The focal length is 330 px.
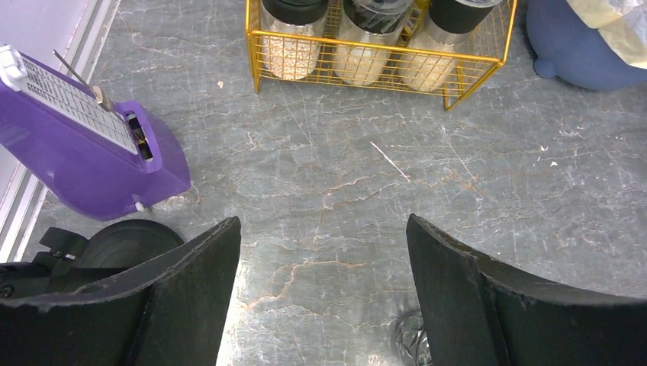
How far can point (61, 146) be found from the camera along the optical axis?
0.23 m

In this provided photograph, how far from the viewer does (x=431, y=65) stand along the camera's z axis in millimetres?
344

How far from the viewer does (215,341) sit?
0.371 feet

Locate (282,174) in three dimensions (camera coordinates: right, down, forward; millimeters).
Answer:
(-54, -10, 389)

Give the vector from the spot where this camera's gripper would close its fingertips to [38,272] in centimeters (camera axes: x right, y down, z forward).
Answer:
(-17.1, 3.4, 4.5)

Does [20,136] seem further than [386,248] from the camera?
No

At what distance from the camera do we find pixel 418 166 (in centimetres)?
41.4

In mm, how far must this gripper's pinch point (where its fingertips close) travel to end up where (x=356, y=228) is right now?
239

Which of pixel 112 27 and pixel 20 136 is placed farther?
pixel 112 27

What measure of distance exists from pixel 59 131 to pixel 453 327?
261mm

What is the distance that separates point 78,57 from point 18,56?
0.24m

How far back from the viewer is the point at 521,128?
45.0 cm

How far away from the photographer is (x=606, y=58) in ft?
1.29

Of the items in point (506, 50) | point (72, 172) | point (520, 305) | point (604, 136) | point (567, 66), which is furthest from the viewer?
point (604, 136)

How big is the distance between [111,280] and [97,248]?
306 millimetres

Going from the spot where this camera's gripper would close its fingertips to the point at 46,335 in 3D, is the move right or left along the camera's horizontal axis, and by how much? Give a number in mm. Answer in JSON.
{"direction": "left", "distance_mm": 39}

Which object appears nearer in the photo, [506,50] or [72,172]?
[72,172]

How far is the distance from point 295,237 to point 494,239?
24.3cm

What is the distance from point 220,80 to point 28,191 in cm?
24.0

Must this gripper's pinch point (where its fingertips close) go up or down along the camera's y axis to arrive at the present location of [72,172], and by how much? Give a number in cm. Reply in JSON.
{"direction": "up", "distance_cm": 2.8}

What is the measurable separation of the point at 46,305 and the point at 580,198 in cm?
54.0

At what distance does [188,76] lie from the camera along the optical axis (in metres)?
0.41

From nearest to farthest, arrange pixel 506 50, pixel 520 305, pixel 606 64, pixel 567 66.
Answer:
pixel 520 305
pixel 506 50
pixel 606 64
pixel 567 66

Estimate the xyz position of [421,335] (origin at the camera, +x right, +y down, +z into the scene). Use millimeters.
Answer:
(101, 165, 355)

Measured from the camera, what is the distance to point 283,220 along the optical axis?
14.75 inches

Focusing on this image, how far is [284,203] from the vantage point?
0.38m

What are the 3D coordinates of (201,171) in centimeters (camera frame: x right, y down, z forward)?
(-14.6, -1.4, 37.8)
